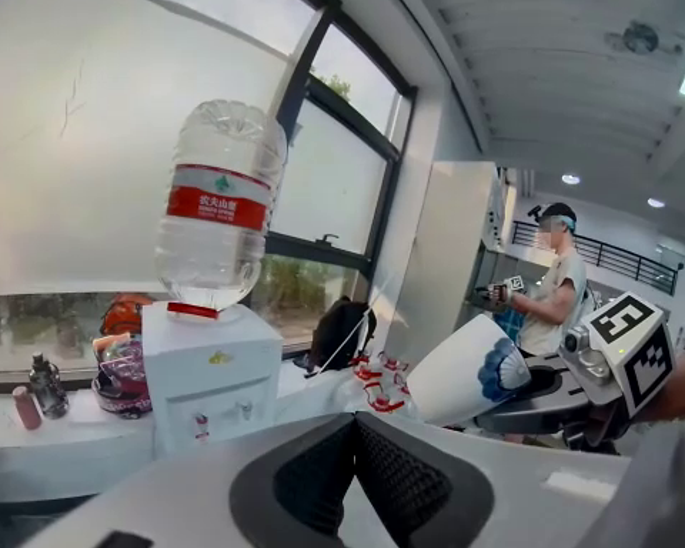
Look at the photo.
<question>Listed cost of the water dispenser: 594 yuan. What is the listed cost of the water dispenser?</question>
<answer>The listed cost is 594 yuan.</answer>
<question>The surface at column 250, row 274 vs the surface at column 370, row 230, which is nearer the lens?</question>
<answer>the surface at column 250, row 274</answer>
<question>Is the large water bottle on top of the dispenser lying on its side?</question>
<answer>No, it is not.</answer>
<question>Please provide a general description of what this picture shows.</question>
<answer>The picture shows a wide-angle indoor view of a water dispenser with a large bottle beside a window, gripper devices in the foreground and at the right, and a person in a cap standing in the background.</answer>
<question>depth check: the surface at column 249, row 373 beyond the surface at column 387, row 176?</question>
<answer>no</answer>
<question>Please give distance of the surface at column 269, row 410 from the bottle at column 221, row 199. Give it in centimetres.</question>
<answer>53.9 centimetres</answer>
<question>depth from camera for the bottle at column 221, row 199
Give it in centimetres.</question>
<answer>37.7 centimetres</answer>
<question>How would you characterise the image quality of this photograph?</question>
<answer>Slightly soft, with wide-angle distortion.</answer>
